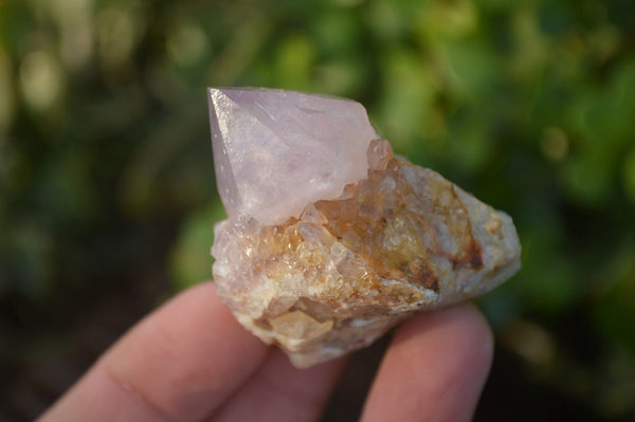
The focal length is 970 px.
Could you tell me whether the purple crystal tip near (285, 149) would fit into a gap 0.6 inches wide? No
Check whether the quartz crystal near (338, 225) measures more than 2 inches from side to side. No
